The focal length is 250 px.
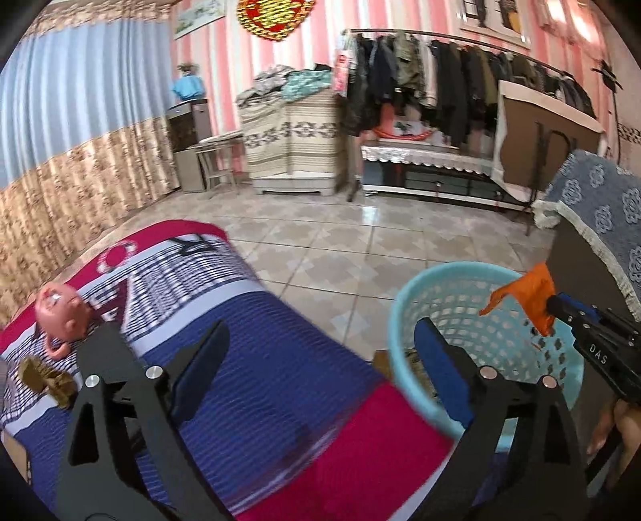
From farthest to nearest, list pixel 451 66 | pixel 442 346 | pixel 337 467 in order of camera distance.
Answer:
pixel 451 66 → pixel 337 467 → pixel 442 346

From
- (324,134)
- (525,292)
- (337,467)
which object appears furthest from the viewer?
(324,134)

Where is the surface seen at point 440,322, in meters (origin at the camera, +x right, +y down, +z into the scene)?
(0.183, 0.102, 0.338)

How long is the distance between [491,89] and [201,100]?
266.1cm

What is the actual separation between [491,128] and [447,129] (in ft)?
1.892

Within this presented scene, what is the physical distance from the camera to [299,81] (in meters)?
1.474

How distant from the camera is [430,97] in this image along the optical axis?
1.250 metres

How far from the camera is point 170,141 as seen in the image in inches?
88.04

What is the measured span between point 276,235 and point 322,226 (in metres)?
0.286

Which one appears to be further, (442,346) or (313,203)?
(313,203)

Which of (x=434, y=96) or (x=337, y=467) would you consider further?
(x=434, y=96)

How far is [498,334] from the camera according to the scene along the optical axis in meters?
0.301

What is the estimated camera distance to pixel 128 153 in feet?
5.944

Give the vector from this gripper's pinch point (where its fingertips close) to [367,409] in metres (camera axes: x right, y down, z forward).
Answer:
(0.035, 0.080, 0.025)

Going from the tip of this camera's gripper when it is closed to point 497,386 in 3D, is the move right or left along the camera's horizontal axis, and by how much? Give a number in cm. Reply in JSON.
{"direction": "right", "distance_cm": 5.7}

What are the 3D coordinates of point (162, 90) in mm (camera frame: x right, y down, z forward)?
(-1801, -1871, 1907)

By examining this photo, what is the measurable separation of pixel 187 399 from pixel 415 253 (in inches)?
50.04

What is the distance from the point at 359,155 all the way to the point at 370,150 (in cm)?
24.3

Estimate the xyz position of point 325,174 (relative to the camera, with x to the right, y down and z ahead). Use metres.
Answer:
(0.039, -0.620, 1.844)

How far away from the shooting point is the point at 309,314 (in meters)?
0.920

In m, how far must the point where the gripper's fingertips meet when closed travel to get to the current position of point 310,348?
0.093

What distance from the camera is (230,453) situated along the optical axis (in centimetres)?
12.4

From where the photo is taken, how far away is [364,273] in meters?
1.103

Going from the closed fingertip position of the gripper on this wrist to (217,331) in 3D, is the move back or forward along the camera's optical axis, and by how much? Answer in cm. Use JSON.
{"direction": "back", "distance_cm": 3.2}

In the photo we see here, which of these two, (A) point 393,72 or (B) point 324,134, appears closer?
(A) point 393,72

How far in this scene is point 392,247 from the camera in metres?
1.278

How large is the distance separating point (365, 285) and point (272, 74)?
174.7 cm
